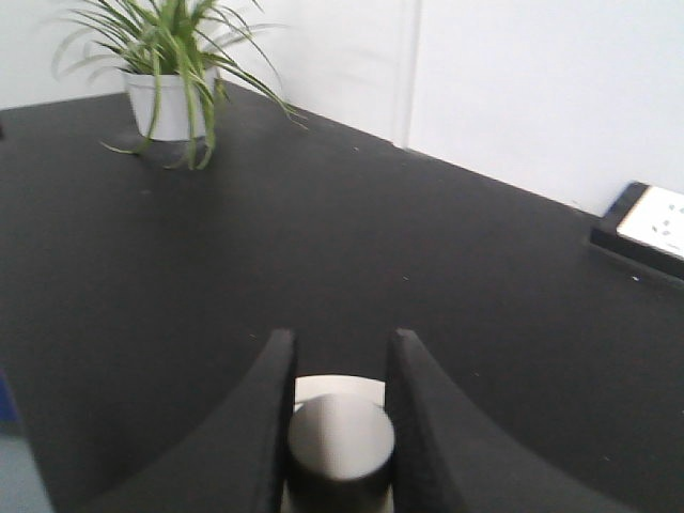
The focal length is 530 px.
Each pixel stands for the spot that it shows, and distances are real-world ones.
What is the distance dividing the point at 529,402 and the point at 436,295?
0.555 feet

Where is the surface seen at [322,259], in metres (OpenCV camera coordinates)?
(-0.023, 0.026, 0.664)

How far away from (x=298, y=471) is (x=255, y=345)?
16.89 inches

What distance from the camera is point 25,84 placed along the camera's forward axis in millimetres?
1271

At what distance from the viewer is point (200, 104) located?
0.988 metres

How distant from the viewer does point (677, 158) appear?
26.99 inches

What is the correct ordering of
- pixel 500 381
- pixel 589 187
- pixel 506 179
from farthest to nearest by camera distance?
pixel 506 179 > pixel 589 187 > pixel 500 381

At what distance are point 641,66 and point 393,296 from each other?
17.44 inches

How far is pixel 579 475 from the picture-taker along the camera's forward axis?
0.397 meters

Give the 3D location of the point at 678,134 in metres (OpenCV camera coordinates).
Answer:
(0.429, -0.133, 0.675)

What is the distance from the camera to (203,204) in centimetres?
79.3

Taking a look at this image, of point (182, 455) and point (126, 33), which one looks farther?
point (126, 33)

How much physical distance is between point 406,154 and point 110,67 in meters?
0.833

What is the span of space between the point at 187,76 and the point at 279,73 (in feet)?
1.406

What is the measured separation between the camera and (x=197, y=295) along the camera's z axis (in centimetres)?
58.8

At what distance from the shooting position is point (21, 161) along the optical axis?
0.920m

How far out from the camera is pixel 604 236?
694 mm

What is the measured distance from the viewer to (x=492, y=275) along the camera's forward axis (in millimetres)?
641

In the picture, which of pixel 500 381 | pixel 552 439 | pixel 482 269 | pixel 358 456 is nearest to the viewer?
pixel 358 456

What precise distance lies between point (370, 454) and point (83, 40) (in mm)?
1469

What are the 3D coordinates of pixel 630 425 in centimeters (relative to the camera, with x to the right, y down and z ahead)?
(23.9, 15.5, 43.9)

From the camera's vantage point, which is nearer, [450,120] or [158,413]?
[158,413]

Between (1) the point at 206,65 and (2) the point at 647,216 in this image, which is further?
(1) the point at 206,65
